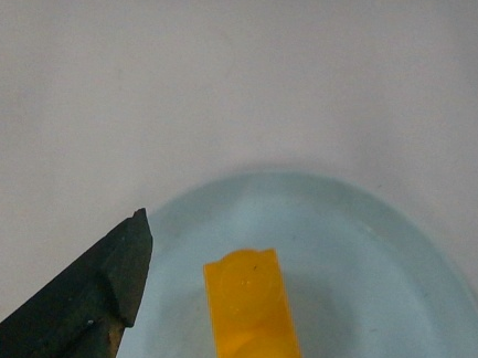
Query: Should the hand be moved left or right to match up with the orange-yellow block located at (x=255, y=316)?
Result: left
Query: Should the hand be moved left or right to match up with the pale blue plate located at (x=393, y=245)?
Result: right
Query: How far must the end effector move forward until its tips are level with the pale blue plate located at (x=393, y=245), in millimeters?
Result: 89 millimeters
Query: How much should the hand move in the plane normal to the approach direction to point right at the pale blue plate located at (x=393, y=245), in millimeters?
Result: 42 millimeters right and 90 millimeters down
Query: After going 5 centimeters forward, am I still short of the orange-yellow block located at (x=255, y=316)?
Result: no
